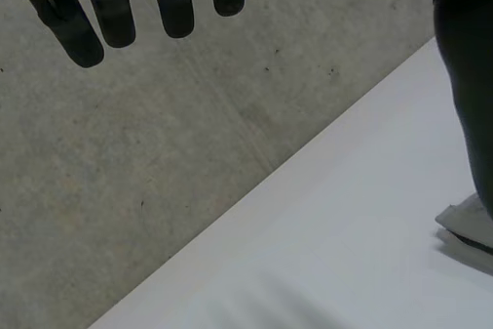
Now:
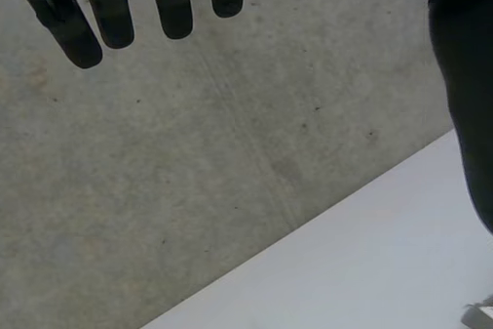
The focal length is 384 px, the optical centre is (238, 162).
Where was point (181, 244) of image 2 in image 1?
[161, 203]
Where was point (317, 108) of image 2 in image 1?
[277, 51]
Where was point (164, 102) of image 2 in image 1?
[120, 60]
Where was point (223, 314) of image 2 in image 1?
[213, 260]
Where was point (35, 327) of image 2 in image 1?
[24, 306]
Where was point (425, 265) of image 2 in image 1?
[400, 176]
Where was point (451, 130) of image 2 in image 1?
[407, 58]
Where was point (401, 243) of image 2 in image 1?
[375, 163]
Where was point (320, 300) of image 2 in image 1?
[305, 227]
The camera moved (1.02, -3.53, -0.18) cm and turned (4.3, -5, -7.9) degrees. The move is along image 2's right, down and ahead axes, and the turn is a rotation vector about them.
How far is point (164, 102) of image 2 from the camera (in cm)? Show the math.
Same point in image 1: (120, 60)
Lens distortion: small
With the camera's turn undone = (120, 60) rotated by (-4.3, 5, 7.9) degrees = (170, 80)
Parallax in y = 80 - 102 = -22 px
Pixels from centre = 80 - 162 = -82 px
Depth = (focal length * move down - pixels from centre * move ahead) / parallax = (384 * (-3.53) - (-82) * (-0.18)) / (-22) = (-1355.52 - 14.76) / (-22) = -1370.28 / (-22) = 62.3 cm
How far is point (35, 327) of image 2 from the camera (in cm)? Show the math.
Same point in image 1: (24, 306)
Lens distortion: small
With the camera's turn undone = (24, 306) rotated by (-4.3, 5, 7.9) degrees = (42, 304)
Parallax in y = 304 - 327 = -23 px
Pixels from centre = 304 - 162 = 142 px
Depth = (focal length * move down - pixels from centre * move ahead) / parallax = (384 * (-3.53) - 142 * (-0.18)) / (-23) = (-1355.52 - (-25.56)) / (-23) = -1329.96 / (-23) = 57.8 cm
